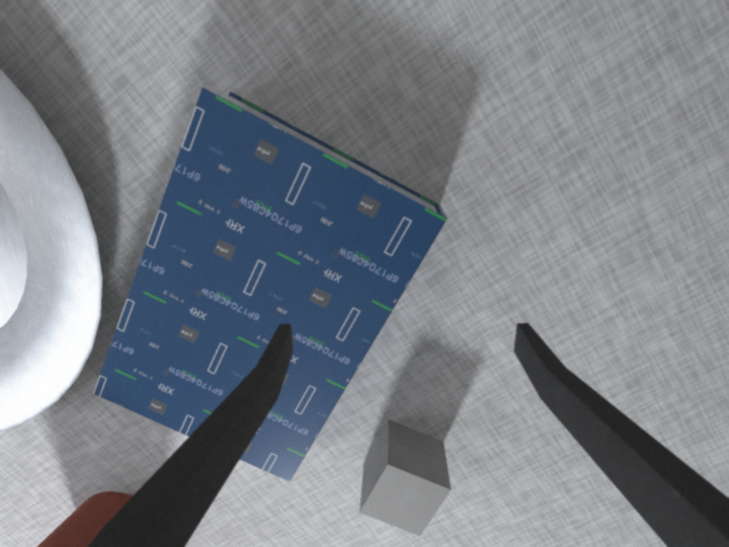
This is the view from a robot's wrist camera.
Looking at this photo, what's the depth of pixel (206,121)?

19.3 centimetres

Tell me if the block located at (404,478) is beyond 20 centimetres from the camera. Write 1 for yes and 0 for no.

1

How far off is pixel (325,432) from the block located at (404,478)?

6.3 centimetres

